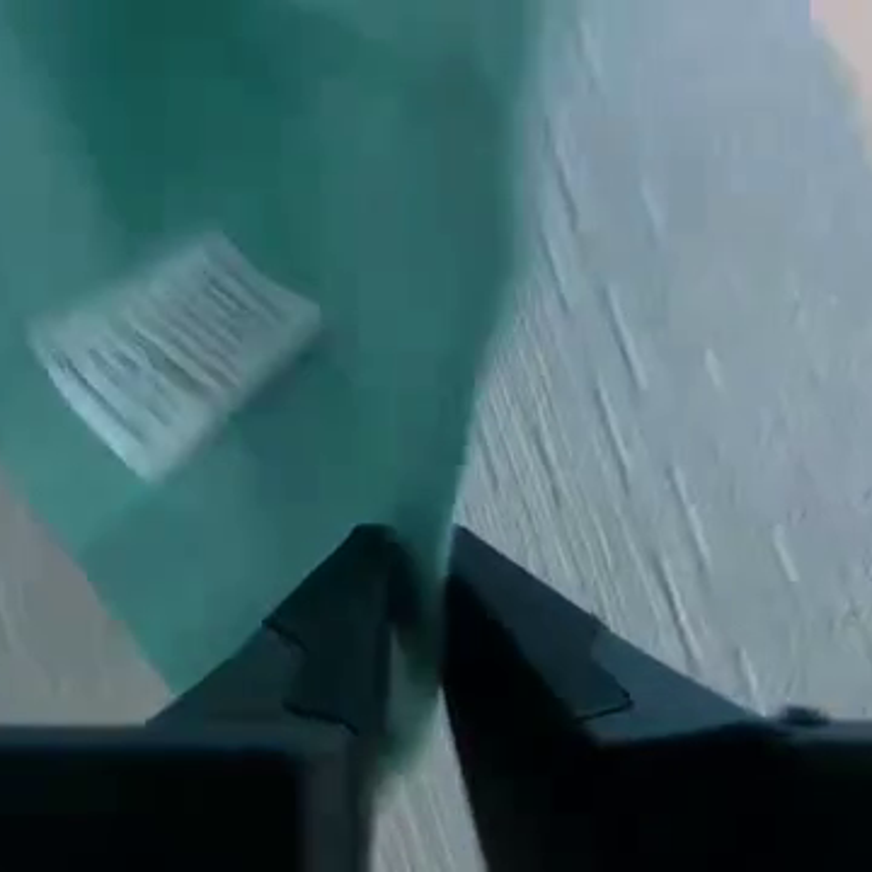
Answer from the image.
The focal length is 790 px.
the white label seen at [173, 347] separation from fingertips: 15.1 centimeters
